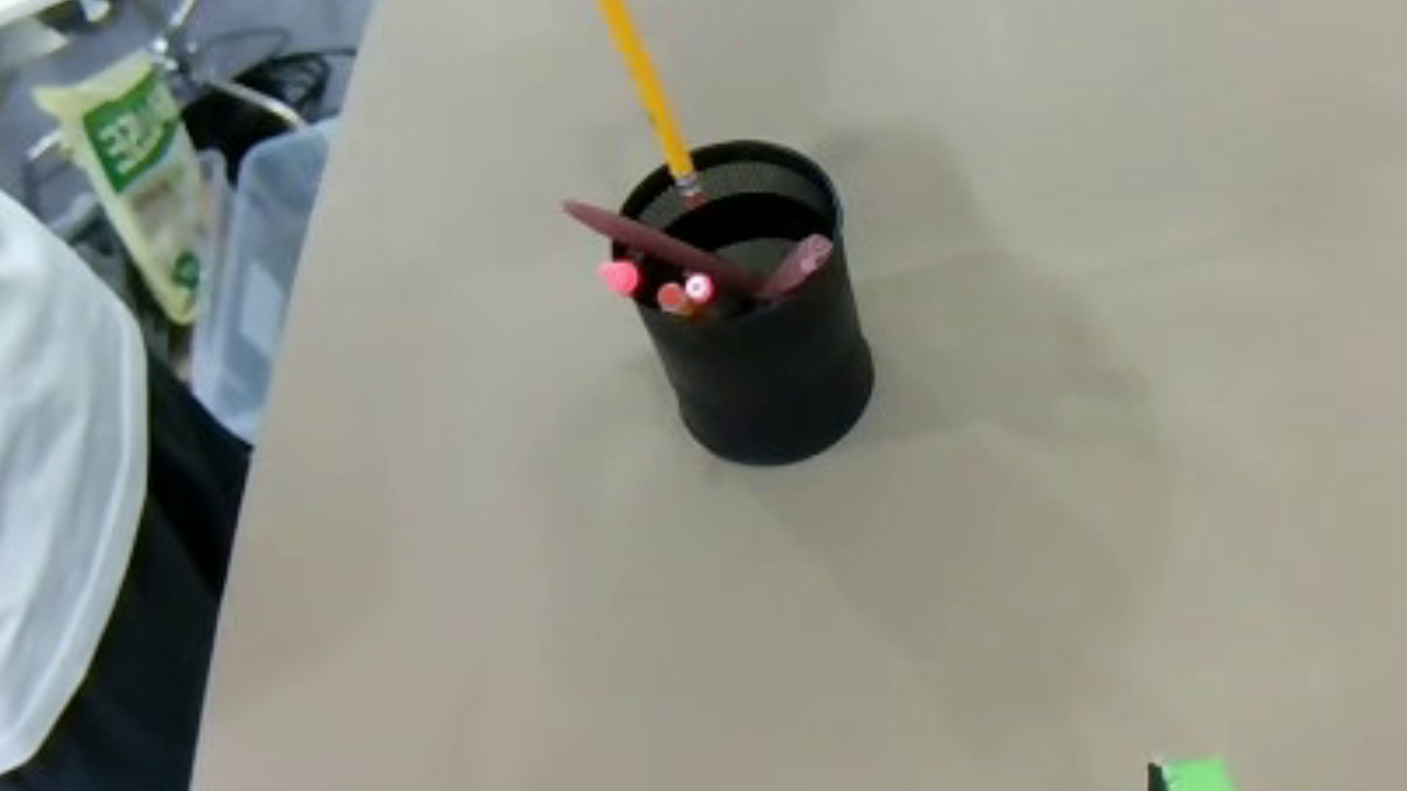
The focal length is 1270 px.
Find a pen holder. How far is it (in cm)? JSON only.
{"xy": [764, 372], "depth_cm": 45.3}
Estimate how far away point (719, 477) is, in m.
0.510
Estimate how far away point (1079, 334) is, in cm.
51.1
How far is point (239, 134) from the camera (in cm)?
197.2
